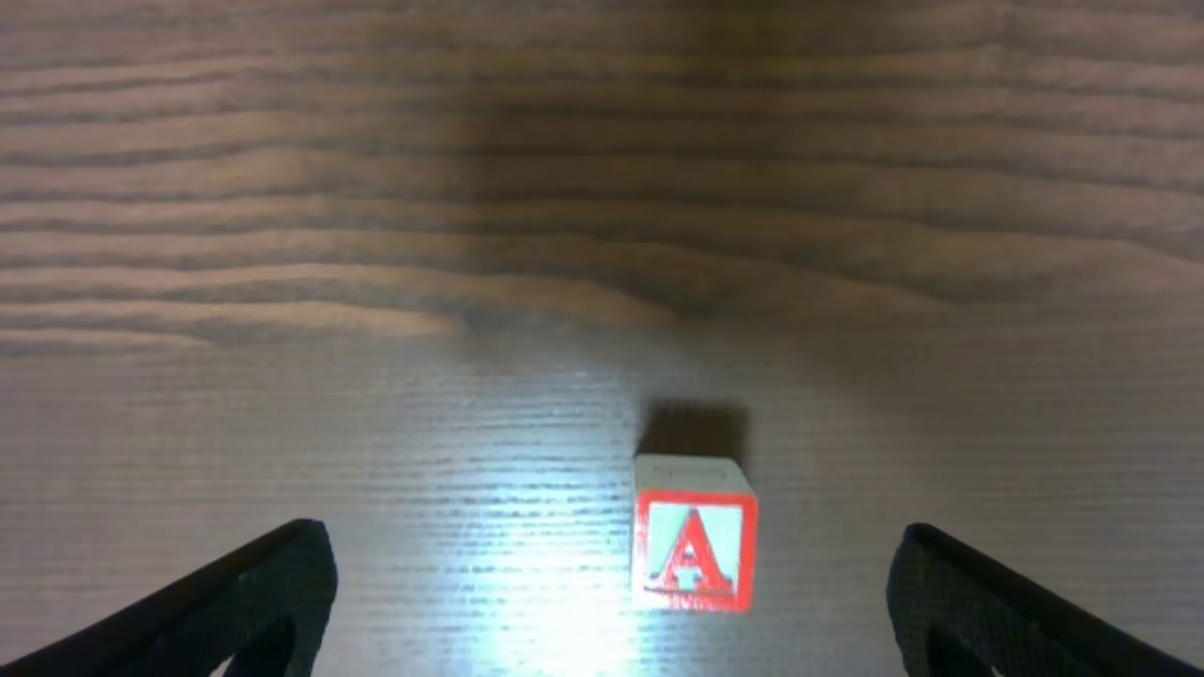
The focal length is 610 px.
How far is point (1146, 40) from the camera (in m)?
0.16
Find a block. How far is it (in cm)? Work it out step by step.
Location: (697, 499)
Endpoints: (632, 531), (755, 534)
Size in the image = √((755 - 632)² + (534 - 531)²) = 123 px
Physical size ≈ 2.9 cm
Depth = focal length × physical size / size in the image = 610 × 2.9 / 123 = 14.4 cm
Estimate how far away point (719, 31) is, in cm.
16.4
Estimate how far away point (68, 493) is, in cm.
17.9
